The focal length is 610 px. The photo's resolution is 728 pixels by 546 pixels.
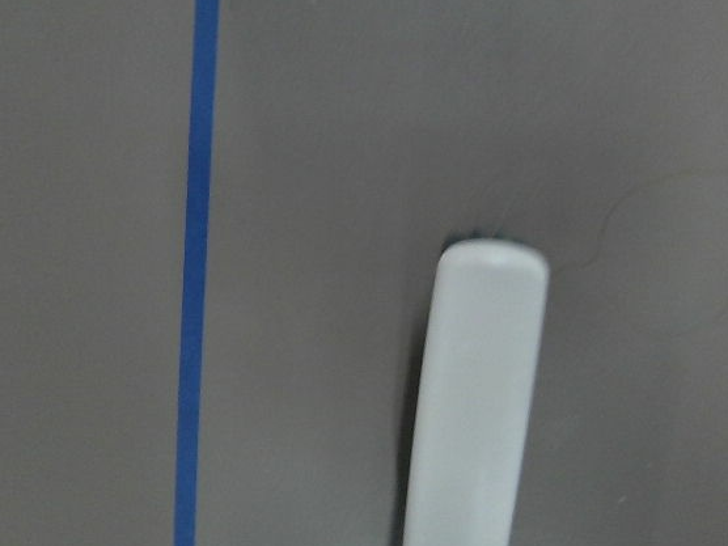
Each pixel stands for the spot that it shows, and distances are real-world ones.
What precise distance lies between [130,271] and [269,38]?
11.7 cm

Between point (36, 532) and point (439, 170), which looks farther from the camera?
point (36, 532)

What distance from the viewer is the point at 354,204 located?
0.849ft

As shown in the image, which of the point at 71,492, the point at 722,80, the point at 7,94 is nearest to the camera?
the point at 722,80

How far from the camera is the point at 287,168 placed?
0.849ft

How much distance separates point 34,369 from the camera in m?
0.28

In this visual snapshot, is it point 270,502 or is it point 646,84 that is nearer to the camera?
point 646,84

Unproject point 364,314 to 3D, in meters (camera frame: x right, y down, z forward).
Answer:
(0.000, 0.018, 0.264)

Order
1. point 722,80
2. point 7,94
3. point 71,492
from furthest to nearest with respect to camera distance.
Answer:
point 71,492 > point 7,94 > point 722,80

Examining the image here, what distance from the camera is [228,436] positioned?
0.905ft

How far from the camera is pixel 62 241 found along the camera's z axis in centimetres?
26.9

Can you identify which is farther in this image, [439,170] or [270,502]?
[270,502]

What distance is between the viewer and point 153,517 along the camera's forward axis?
0.28m

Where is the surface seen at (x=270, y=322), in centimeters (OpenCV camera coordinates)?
(-4.1, 2.2, 26.8)

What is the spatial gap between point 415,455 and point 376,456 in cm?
2.2

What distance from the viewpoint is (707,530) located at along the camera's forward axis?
10.42 inches

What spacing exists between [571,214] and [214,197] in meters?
0.15

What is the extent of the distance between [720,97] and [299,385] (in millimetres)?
213

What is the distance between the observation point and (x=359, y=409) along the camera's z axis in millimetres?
270

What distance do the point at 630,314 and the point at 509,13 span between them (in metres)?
0.14

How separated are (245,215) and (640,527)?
0.733 feet

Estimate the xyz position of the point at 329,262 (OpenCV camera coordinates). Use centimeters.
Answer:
(-1.5, -0.5, 26.3)

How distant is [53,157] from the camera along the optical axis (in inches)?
10.43
